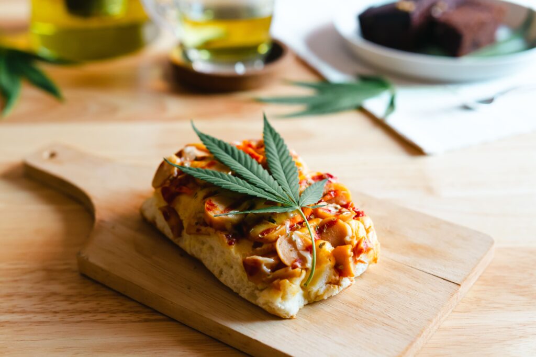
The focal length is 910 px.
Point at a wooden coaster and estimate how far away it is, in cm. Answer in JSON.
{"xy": [229, 78], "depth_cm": 72.6}
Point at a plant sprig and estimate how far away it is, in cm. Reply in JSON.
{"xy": [260, 179], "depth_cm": 49.7}
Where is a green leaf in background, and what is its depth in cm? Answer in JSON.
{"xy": [336, 95], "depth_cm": 72.6}
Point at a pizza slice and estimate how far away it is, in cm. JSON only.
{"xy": [263, 235], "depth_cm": 48.2}
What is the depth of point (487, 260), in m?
0.521
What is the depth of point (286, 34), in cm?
85.1
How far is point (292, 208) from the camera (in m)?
0.483
